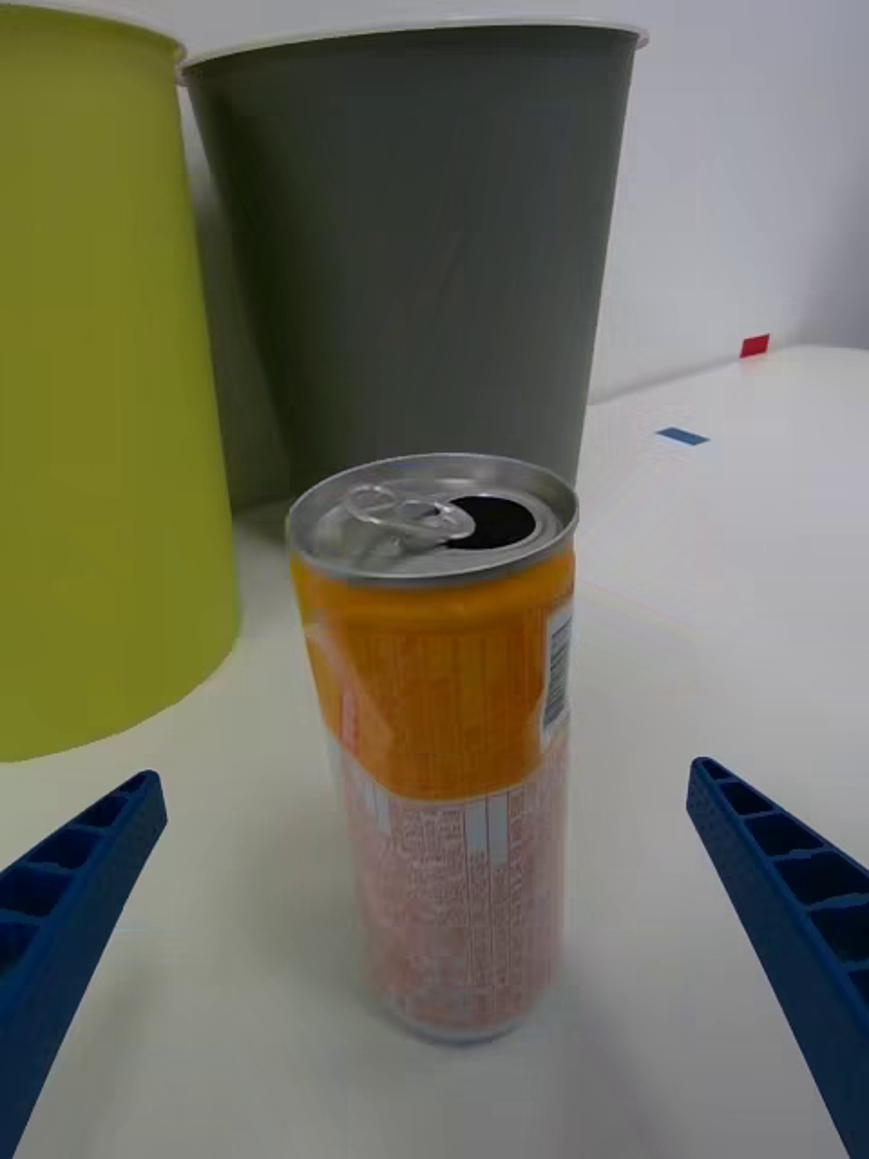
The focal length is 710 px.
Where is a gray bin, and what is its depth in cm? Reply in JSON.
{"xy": [428, 254], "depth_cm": 27.7}
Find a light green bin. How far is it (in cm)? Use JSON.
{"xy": [89, 379], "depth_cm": 22.0}
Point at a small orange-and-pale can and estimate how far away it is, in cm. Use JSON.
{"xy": [446, 741], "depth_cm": 12.0}
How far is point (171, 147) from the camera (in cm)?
23.3
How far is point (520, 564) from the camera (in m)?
0.108
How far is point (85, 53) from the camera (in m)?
0.188
